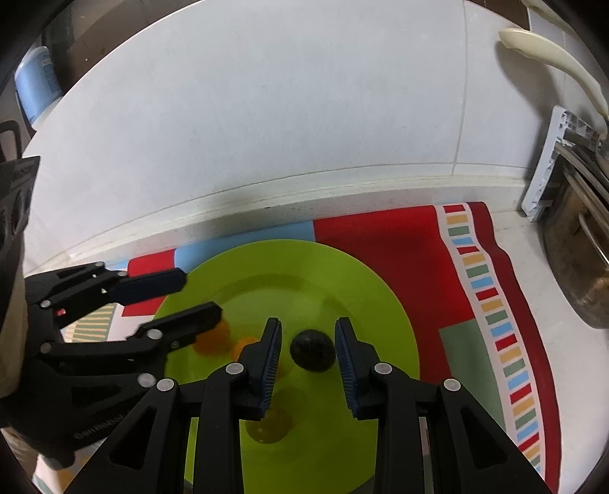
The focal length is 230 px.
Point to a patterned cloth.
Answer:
[400, 243]

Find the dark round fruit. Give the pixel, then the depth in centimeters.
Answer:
(313, 352), 10.7 centimeters

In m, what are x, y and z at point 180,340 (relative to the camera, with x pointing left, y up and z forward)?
(0.065, -0.040, 0.101)

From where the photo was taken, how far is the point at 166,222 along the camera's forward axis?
0.224m

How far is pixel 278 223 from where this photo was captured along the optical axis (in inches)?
8.90

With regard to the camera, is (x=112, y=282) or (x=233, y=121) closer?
(x=112, y=282)

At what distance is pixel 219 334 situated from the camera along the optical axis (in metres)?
0.157

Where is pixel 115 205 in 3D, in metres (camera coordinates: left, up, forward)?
(0.225, 0.065, 0.200)

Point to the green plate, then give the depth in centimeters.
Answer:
(362,289), 17.2 centimeters

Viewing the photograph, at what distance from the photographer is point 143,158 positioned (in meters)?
0.167

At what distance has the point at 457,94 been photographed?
13.7cm

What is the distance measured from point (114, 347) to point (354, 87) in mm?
223

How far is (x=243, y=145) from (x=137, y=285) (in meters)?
0.139

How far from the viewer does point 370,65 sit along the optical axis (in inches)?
5.03

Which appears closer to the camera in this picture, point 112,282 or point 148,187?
point 112,282

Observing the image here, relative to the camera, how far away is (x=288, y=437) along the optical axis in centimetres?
12.2

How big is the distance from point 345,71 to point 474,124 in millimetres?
137

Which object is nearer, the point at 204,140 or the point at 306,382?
the point at 306,382

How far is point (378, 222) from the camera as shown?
214 mm

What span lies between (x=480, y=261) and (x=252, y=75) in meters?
0.255
